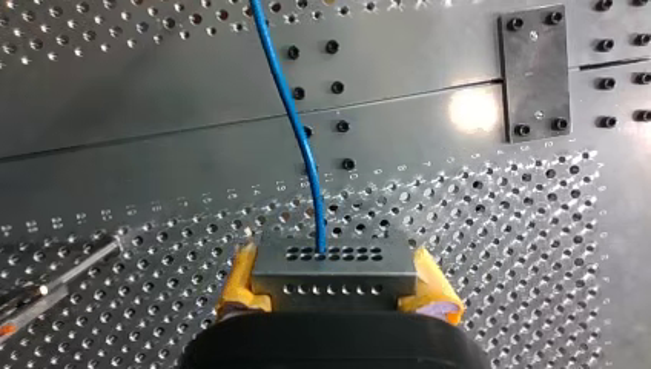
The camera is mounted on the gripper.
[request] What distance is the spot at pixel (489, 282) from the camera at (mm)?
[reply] 396 mm.
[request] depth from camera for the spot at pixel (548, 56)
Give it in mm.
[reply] 358 mm.
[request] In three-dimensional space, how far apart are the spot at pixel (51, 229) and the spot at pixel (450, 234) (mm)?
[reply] 324 mm.
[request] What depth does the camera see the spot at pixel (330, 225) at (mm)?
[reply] 381 mm.
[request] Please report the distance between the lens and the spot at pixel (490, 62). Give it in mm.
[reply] 363 mm.
